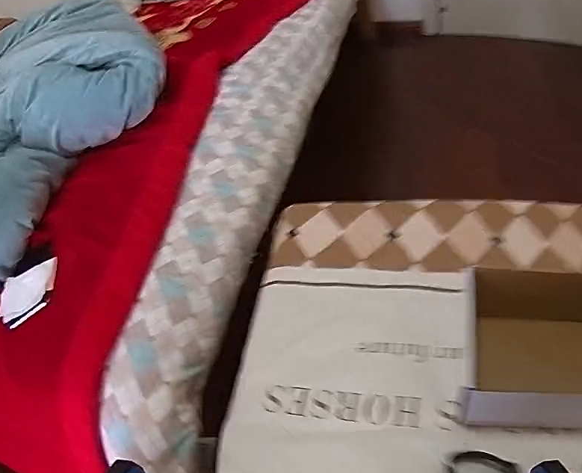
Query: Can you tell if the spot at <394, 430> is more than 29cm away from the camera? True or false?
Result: true
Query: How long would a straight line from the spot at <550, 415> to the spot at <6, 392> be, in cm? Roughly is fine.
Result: 57cm
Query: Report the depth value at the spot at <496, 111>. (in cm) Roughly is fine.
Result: 146cm
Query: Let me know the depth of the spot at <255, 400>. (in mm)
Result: 415mm
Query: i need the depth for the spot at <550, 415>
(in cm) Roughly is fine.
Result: 31cm
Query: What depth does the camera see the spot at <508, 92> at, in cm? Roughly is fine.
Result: 154cm
